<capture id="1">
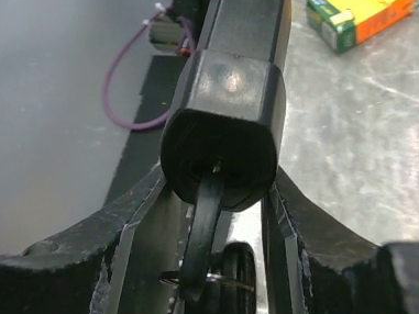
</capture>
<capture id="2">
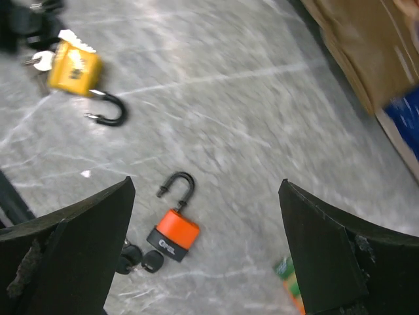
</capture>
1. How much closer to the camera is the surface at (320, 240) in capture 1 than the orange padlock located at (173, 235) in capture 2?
196 mm.
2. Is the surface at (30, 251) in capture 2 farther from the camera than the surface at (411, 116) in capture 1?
No.
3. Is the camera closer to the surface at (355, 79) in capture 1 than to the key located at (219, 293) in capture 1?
No.
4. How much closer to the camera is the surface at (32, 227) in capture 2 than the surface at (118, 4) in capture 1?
581 mm.
